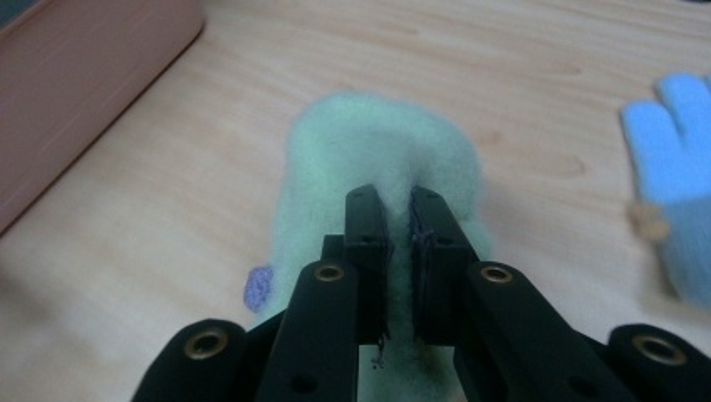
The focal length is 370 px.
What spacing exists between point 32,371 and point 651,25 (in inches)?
14.48

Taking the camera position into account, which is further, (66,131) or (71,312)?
(66,131)

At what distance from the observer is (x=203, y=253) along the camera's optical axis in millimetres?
179

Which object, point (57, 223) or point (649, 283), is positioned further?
point (57, 223)

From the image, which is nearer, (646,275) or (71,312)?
(646,275)

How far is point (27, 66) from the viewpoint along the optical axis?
0.174 meters

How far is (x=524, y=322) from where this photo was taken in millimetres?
56

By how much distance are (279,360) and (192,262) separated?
145 mm

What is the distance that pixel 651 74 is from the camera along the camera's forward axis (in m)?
0.196

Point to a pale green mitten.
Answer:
(378, 143)

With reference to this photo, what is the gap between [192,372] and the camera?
0.160 feet

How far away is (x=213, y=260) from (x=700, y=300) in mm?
198

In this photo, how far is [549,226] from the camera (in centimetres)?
16.4

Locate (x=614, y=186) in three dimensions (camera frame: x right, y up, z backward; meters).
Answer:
(0.121, 0.006, -0.169)

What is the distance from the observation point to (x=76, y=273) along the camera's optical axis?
18.1cm

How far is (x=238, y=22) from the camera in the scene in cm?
26.0

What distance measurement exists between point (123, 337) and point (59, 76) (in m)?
0.137

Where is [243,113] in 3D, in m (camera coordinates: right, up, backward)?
(-0.066, 0.052, -0.218)
